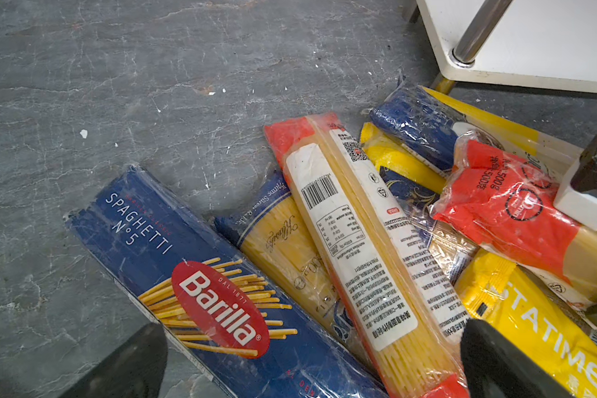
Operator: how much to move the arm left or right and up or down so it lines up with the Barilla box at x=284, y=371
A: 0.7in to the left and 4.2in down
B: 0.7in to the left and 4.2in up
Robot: A
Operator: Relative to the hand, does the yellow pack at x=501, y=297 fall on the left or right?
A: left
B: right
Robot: B
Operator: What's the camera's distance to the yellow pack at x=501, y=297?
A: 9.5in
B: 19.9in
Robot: A
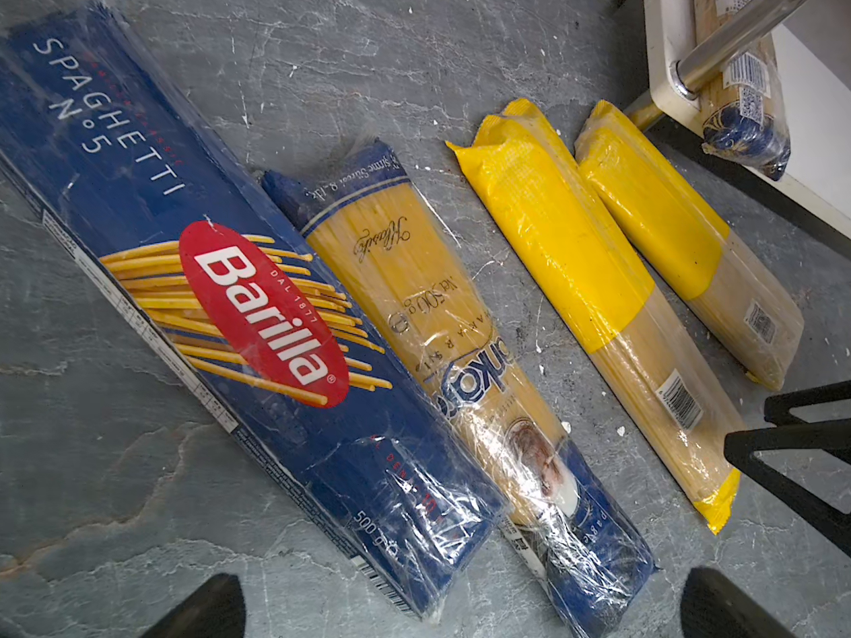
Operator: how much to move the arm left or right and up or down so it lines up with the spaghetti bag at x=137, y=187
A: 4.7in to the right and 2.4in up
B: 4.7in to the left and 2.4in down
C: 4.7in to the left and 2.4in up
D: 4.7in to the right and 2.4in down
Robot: C
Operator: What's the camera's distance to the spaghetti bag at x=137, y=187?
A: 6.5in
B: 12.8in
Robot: A
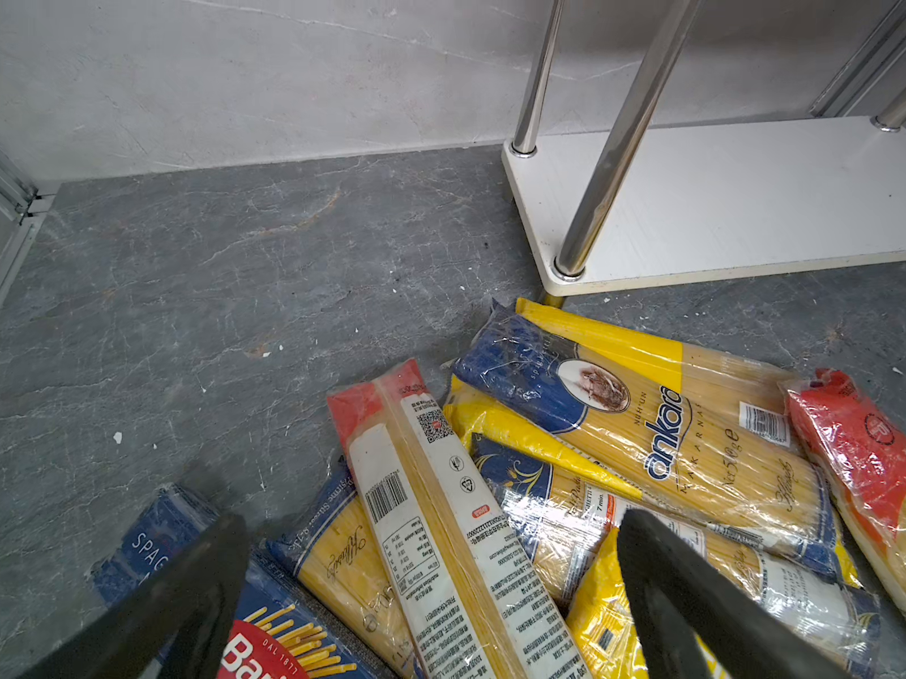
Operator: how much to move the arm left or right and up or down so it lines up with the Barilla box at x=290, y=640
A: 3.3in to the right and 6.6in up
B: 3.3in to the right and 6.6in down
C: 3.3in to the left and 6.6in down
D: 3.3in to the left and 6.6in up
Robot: C
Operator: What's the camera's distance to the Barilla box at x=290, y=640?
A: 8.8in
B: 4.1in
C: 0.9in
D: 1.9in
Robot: A
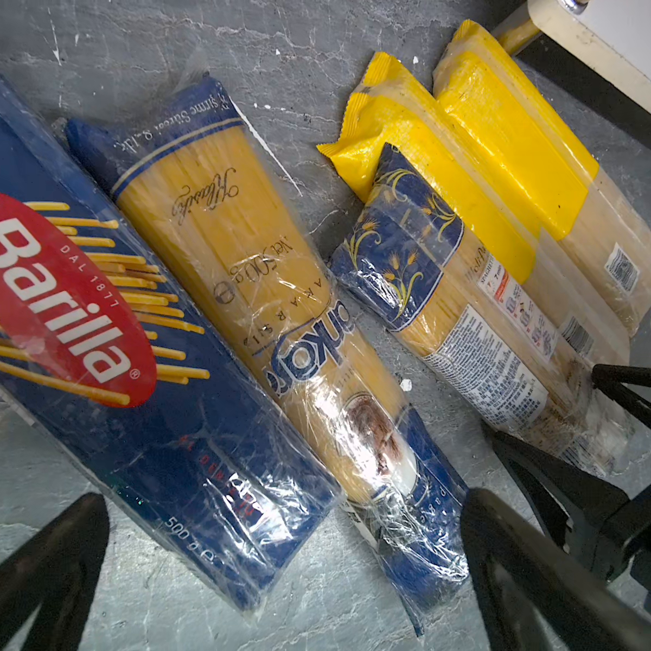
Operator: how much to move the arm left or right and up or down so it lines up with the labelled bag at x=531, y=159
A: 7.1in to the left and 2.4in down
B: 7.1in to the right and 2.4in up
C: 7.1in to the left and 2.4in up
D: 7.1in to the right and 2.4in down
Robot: B
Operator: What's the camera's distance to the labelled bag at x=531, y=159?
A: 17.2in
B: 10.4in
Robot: B
